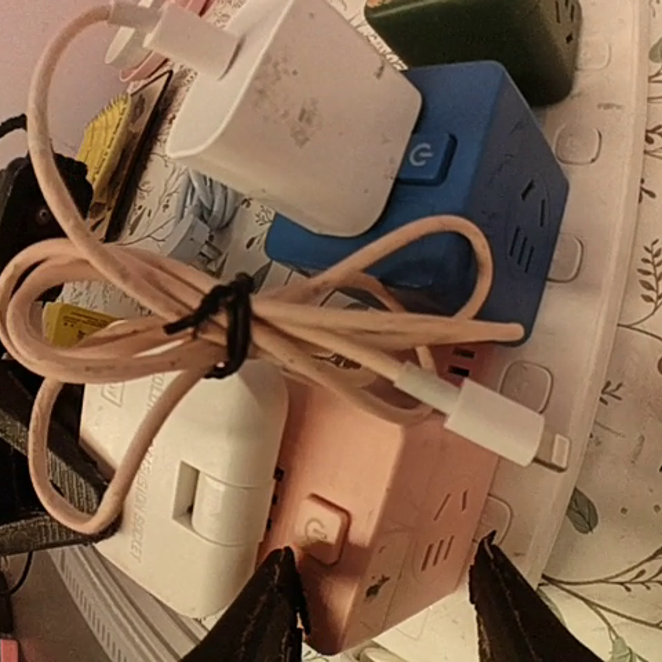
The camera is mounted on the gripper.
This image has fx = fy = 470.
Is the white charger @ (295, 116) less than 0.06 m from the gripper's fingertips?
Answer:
no
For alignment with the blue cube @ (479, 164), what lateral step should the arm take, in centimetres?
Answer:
Roughly 2.0 cm to the right.
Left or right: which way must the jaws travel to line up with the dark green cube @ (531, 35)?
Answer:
The dark green cube @ (531, 35)? right.
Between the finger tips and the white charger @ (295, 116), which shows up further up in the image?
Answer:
In the image, the white charger @ (295, 116) appears further up.
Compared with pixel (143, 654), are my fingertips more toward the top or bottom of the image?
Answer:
The fingertips are closer to the top edge than pixel (143, 654).
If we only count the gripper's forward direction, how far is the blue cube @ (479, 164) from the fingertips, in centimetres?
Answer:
3.8 cm more.
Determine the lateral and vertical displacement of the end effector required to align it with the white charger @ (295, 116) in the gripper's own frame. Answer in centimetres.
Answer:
Move the gripper 1.6 cm to the left and 8.8 cm up.
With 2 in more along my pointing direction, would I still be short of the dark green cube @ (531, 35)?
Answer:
yes
